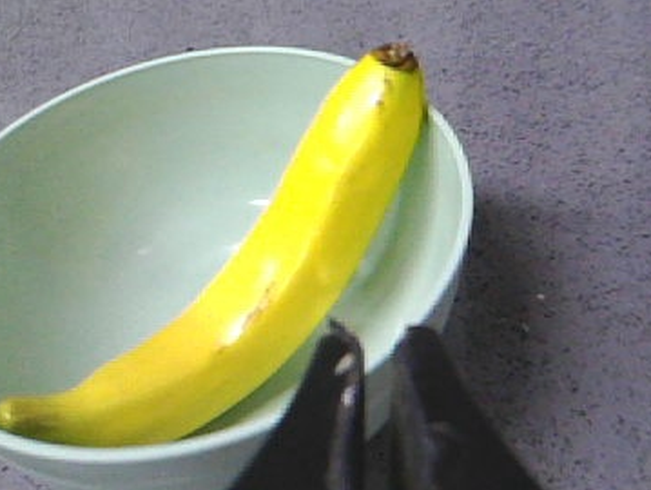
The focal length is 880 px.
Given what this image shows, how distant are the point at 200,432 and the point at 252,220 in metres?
0.110

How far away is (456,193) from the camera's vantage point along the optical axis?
0.299 metres

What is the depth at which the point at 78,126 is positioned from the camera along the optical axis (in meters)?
0.374

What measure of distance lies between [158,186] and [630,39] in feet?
0.960

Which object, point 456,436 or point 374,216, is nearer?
point 456,436

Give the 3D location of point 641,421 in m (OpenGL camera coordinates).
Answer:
(0.117, -0.065, -0.334)

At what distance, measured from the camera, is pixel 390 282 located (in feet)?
1.154

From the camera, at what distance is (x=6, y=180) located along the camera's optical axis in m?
0.357

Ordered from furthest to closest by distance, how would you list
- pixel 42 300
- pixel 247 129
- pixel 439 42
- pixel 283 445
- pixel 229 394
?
pixel 439 42 → pixel 247 129 → pixel 42 300 → pixel 229 394 → pixel 283 445

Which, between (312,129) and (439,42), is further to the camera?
(439,42)

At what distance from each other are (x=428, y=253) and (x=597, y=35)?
0.853 ft

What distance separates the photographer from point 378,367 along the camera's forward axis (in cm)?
10.3

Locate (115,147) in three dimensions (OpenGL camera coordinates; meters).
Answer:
(-0.091, 0.042, -0.386)

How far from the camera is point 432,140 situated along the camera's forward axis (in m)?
0.324

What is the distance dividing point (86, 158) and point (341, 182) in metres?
0.125

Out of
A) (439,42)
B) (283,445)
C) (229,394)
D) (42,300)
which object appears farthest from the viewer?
(439,42)

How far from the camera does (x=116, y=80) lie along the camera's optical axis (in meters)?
0.374

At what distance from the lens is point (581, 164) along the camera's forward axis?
0.439m

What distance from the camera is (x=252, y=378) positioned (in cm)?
32.8

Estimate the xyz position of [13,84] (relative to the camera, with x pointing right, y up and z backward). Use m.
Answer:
(-0.198, 0.102, -0.568)

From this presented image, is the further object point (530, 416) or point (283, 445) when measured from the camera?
point (530, 416)

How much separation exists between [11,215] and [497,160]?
9.18 inches

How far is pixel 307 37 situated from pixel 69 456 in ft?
1.219
